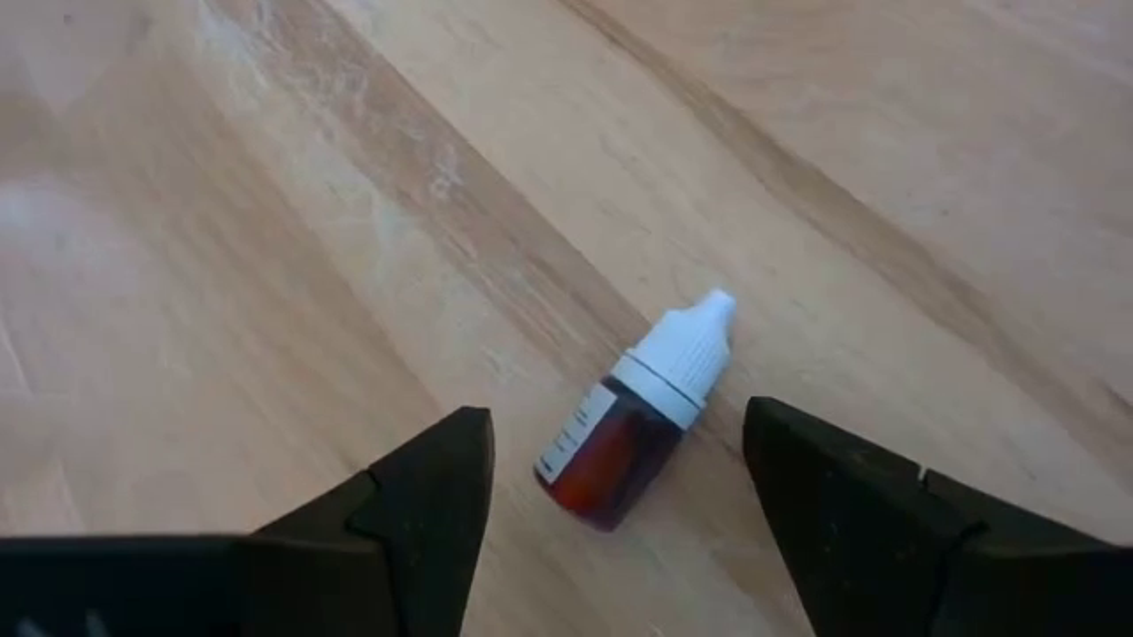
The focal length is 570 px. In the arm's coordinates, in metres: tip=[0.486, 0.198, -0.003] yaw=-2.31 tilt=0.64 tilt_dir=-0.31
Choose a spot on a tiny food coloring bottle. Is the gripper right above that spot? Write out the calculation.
Tiny food coloring bottle: at (631, 425)
Where the gripper would land: (624, 417)
Offset right in the picture ≈ 0.004 m
Offset up in the picture ≈ -0.002 m
Picture right, in the arm's axes = (cos(yaw), sin(yaw)) = (cos(-2.31), sin(-2.31)) = (-0.674, -0.739)
Picture up, in the arm's axes = (-sin(yaw), cos(yaw)) = (0.739, -0.674)
Move = offset right × picture right + offset up × picture up = 0.004 × (-0.674, -0.739) + (-0.002) × (0.739, -0.674) = (-0.004, -0.002) m
New position = tip + move = (0.486, 0.198) + (-0.004, -0.002) = (0.482, 0.196) m
Length of the move = √((-0.004)² + (-0.002)²) = 0.004 m
Lined up (within 0.02 m)? 0.004 < 0.02, so yes
